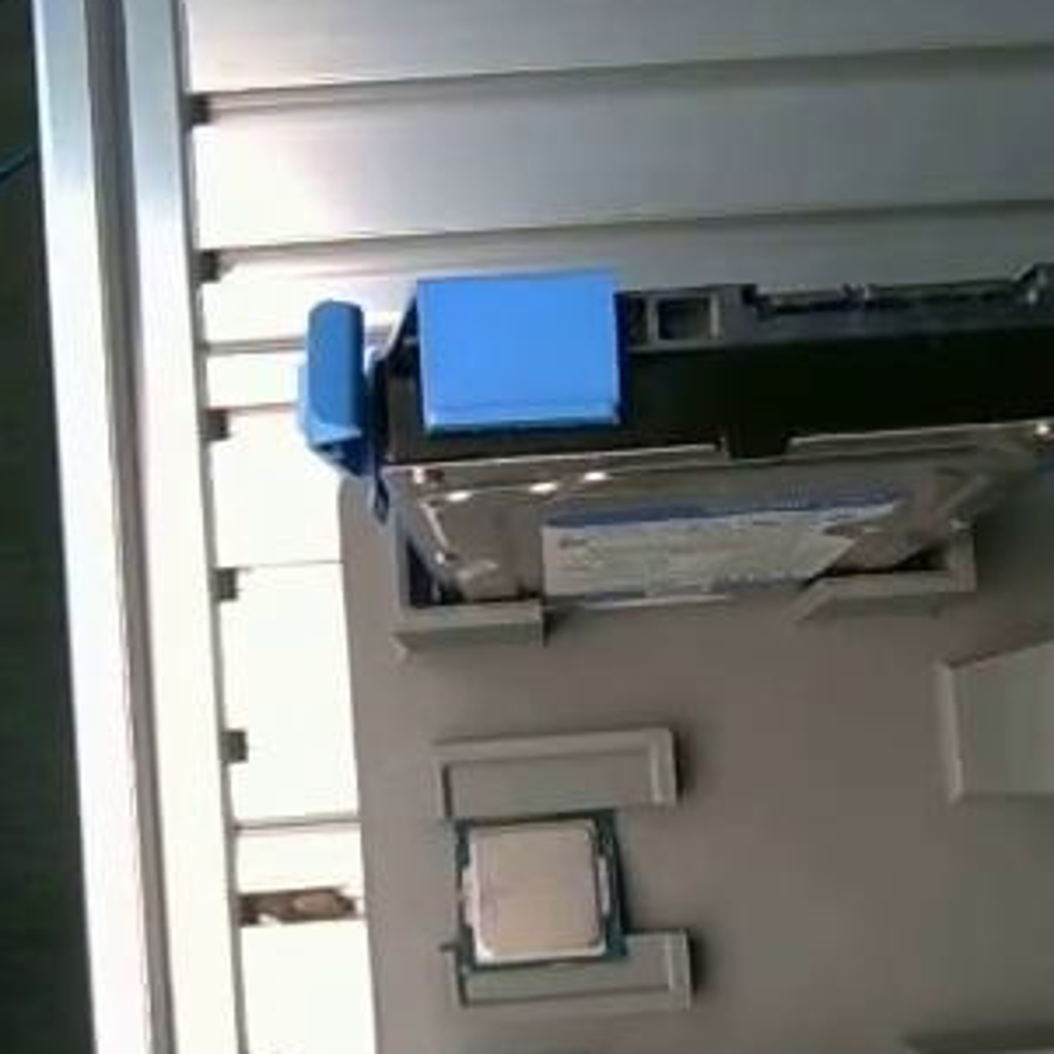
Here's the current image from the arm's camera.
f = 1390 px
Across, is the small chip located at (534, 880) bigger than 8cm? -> No
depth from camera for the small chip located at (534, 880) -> 32.2cm
